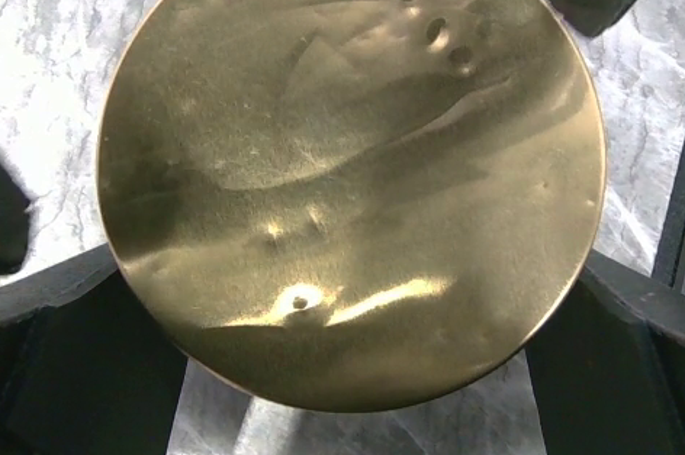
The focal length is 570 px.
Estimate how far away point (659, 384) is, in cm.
7.0
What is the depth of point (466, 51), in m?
0.09
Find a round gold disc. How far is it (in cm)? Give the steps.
Location: (350, 157)
Endpoints: (158, 3), (542, 322)
Apparent size = sqrt((542 - 158)^2 + (322 - 3)^2) = 499 px
Actual size ≈ 7.9 cm
Depth = focal length * actual size / apparent size = 570 * 7.9 / 499 = 9.0 cm
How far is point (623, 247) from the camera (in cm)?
15.4
